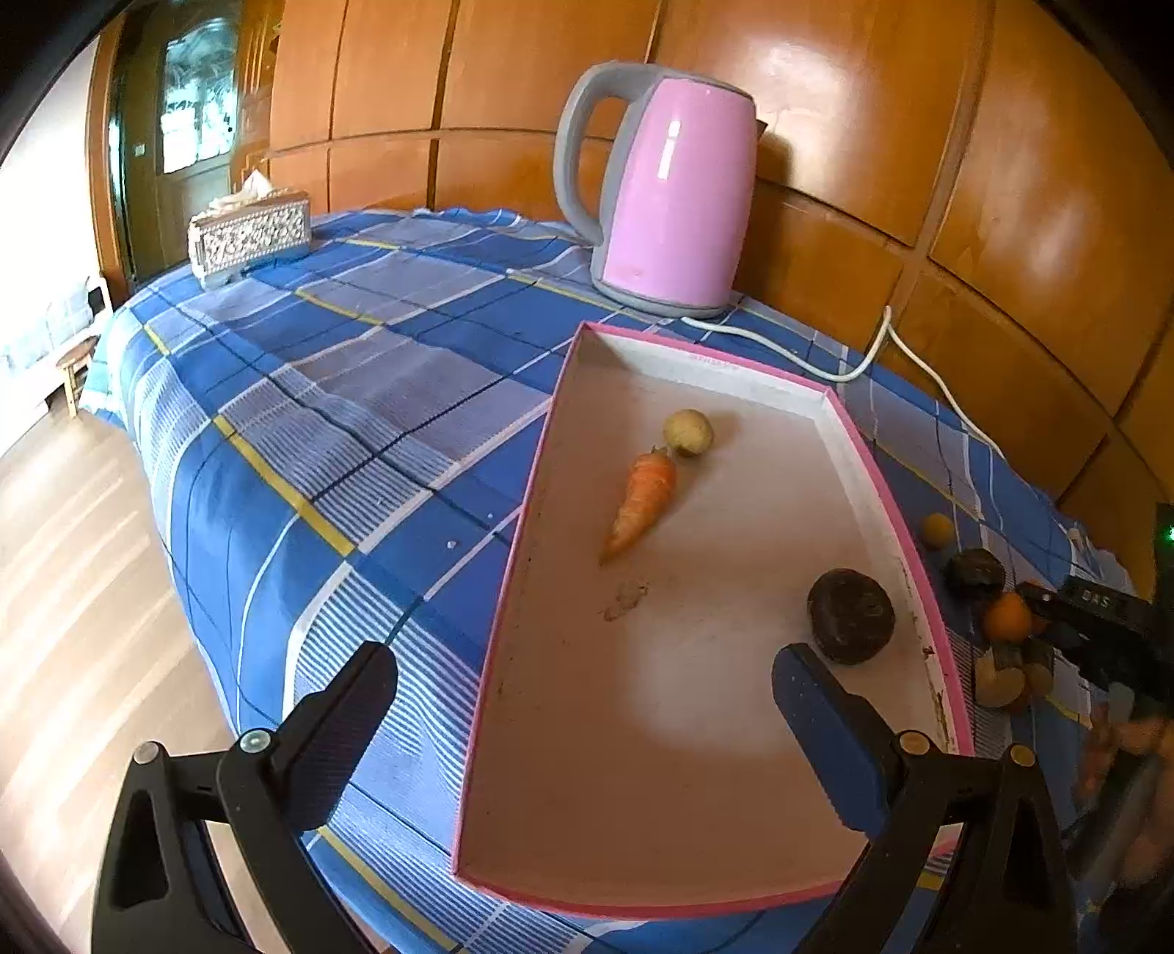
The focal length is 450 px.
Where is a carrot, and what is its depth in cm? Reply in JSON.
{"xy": [654, 472], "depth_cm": 20.0}
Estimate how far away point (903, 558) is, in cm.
18.6
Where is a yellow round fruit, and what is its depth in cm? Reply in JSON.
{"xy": [935, 528], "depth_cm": 23.4}
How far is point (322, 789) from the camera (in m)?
0.061
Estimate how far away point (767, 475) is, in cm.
24.5
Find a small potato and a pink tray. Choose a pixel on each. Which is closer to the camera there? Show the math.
Small potato: pixel (687, 428), depth ≈ 23.0 cm
Pink tray: pixel (637, 776), depth ≈ 12.7 cm
Depths: 12.7 < 23.0
Closer to the camera: pink tray
